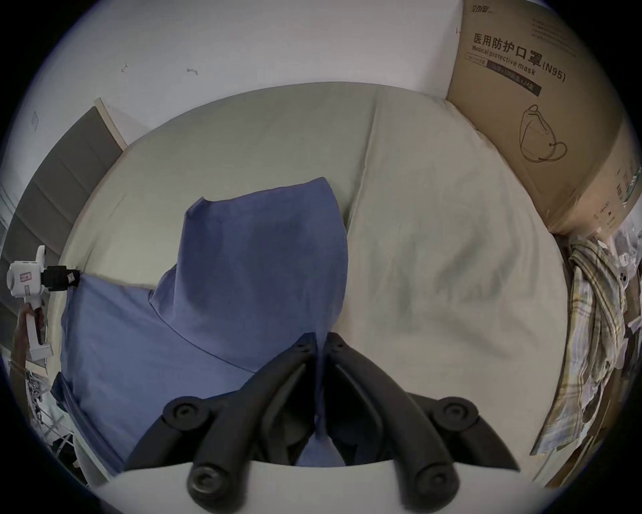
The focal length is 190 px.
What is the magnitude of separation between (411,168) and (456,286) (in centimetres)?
16.0

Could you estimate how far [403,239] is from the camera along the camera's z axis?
0.168 metres

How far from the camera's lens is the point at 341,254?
0.161 m

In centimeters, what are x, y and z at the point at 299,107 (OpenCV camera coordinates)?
(-4.5, -32.1, 32.5)

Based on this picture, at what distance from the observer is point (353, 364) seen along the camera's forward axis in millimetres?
74

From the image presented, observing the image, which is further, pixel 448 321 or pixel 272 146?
pixel 272 146

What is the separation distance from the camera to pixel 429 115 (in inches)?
12.40

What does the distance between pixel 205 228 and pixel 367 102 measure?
0.431 metres

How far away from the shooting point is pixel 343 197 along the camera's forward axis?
193 millimetres

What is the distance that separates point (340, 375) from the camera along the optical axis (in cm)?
7.3

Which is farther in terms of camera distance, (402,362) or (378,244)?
(378,244)

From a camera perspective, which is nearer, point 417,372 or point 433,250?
point 417,372

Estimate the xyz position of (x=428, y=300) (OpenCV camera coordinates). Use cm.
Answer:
(9.1, 3.7, 14.2)

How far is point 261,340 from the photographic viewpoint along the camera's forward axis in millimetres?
141

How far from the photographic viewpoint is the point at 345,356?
81 millimetres

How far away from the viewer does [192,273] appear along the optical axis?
0.160 m

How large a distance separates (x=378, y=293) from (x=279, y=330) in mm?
85

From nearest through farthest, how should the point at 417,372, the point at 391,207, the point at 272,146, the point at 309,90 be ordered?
the point at 417,372
the point at 391,207
the point at 272,146
the point at 309,90

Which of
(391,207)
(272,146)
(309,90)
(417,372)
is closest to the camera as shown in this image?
(417,372)

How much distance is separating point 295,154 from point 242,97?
475mm

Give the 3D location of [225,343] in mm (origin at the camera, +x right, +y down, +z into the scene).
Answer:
(-82, 74, 139)

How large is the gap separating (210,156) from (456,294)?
1.284ft

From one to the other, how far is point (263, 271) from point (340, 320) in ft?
0.258
